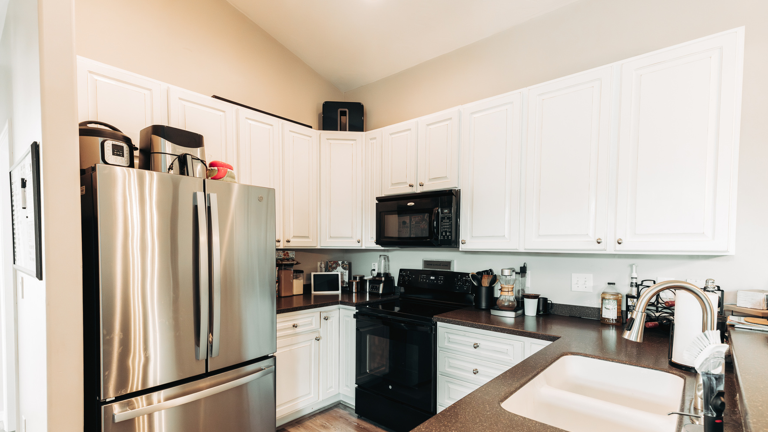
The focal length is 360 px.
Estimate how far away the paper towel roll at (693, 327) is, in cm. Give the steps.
Opposite edges: (690, 293), (683, 369)
Actual size ≈ 27.7 cm
Size in pixels = √((690 - 683)² + (369 - 293)²) = 76 px
Distance from the camera = focal length · actual size / size in pixels = 360 · 27.7 / 76 = 131.2 cm
